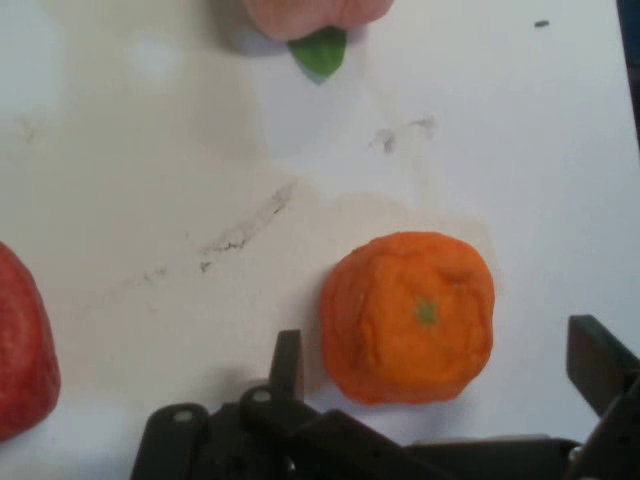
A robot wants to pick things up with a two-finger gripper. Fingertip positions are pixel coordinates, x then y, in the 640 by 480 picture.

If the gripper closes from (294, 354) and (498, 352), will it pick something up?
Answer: Yes

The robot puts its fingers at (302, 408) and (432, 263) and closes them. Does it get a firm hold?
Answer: No

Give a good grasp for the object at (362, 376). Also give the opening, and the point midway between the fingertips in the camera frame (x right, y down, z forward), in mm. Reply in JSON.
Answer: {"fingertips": [[290, 294], [503, 337]], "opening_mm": 84, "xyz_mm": [29, 29, 225]}

